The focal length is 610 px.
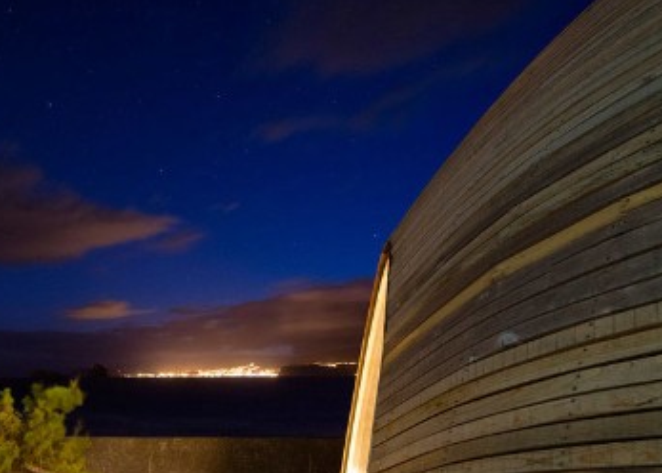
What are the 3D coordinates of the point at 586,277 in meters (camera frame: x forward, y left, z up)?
(3.04, -1.12, -0.21)

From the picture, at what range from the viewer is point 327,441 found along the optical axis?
39.0 ft

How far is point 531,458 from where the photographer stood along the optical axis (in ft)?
9.45

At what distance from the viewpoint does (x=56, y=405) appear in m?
8.41

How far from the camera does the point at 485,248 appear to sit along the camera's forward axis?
4.33 metres

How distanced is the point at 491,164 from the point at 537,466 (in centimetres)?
270

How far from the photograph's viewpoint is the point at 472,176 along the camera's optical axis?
534 centimetres

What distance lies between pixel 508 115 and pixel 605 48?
3.97 feet

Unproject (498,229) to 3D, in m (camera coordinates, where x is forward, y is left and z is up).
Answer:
(4.29, -1.04, 0.02)

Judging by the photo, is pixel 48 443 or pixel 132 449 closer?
pixel 48 443

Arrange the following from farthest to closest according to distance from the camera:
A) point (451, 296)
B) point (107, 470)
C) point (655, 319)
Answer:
point (107, 470) → point (451, 296) → point (655, 319)

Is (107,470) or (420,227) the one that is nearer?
(420,227)

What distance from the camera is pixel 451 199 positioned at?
5609 millimetres

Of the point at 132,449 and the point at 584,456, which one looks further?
the point at 132,449

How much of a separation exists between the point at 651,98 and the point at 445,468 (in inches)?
84.4

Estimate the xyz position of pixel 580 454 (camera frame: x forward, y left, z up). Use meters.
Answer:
(2.61, -0.97, -0.89)

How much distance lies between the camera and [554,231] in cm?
352

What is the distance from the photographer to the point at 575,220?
3371mm

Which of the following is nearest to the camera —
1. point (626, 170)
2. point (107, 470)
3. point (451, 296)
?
point (626, 170)

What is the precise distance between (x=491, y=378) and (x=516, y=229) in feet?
3.34

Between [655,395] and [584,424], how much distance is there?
12.5 inches

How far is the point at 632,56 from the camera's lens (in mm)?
3742

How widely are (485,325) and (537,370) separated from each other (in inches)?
27.9
